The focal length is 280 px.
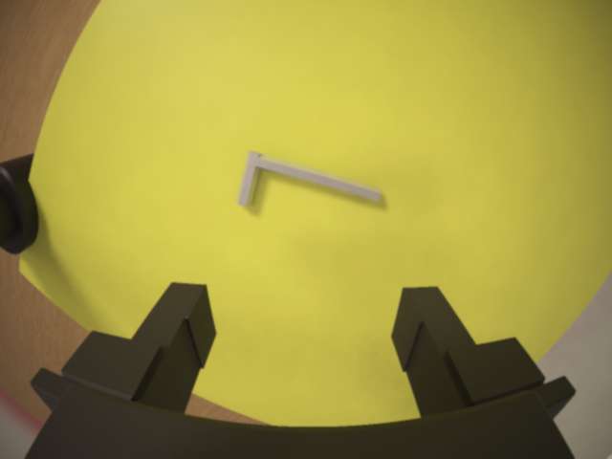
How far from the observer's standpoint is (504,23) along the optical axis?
0.427 ft

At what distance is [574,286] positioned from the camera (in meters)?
0.231

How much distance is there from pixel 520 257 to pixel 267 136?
24.3 centimetres

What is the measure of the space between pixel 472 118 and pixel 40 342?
2340 millimetres

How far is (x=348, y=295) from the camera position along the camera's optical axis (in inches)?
8.19

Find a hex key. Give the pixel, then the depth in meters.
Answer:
[300, 174], 0.163 meters

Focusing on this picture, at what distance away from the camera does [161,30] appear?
0.130 m

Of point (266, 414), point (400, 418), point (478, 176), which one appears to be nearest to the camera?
point (478, 176)

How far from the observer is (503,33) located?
5.27 inches

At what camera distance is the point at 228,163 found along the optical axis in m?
0.167

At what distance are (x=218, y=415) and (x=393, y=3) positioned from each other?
1874 millimetres

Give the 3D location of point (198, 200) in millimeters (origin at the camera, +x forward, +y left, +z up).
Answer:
(175, 71, 19)

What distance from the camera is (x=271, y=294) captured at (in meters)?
0.205

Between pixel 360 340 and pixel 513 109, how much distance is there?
0.229 m

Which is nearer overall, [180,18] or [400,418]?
[180,18]

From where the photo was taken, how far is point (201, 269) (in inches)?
7.66

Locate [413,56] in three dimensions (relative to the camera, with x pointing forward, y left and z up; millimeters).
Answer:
(145, -68, 110)
